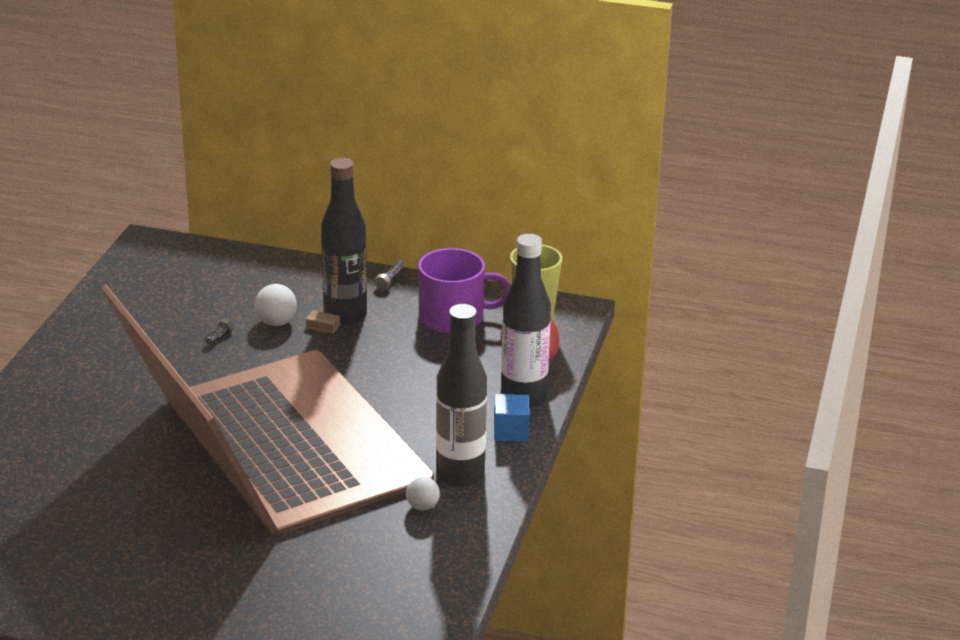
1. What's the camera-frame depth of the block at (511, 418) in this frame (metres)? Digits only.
2.39
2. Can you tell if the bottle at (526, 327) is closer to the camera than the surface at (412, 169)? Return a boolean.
True
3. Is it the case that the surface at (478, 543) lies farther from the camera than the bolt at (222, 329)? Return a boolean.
False
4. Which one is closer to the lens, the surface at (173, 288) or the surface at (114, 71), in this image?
surface at (173, 288)
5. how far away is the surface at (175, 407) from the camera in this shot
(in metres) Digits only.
2.41
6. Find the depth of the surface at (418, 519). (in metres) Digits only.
2.27
